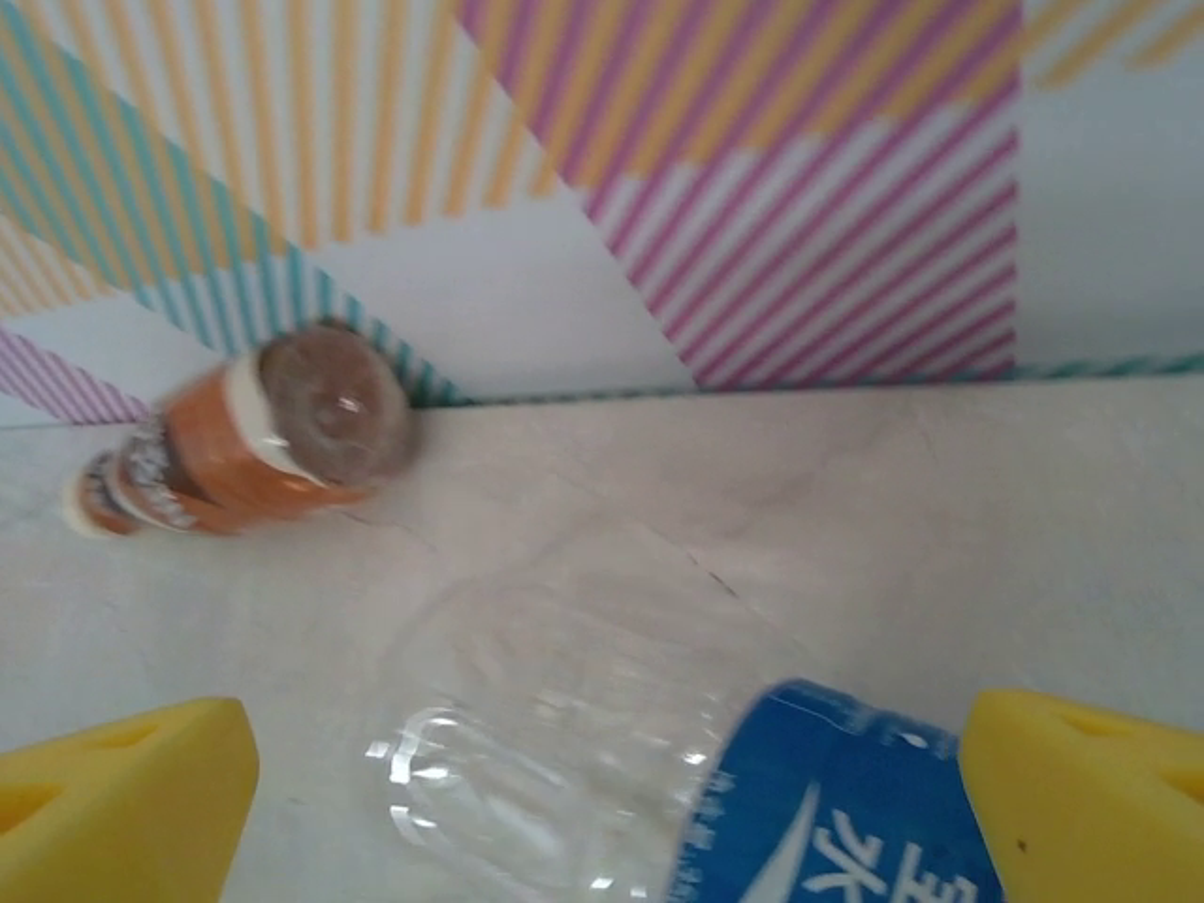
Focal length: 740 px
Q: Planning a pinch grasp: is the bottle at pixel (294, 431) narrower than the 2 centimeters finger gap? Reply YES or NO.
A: NO.
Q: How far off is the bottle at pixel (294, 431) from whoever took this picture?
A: About 21.4 centimeters from the camera.
